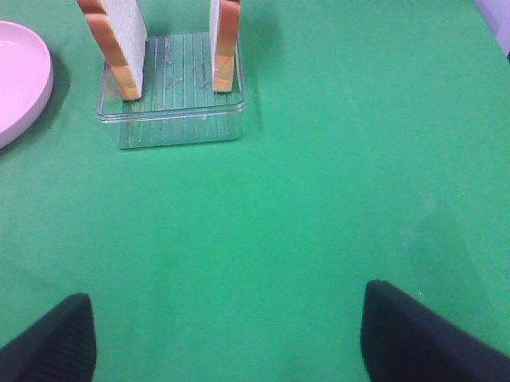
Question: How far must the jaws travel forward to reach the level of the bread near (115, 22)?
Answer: 30.8 cm forward.

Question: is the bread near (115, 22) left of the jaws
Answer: yes

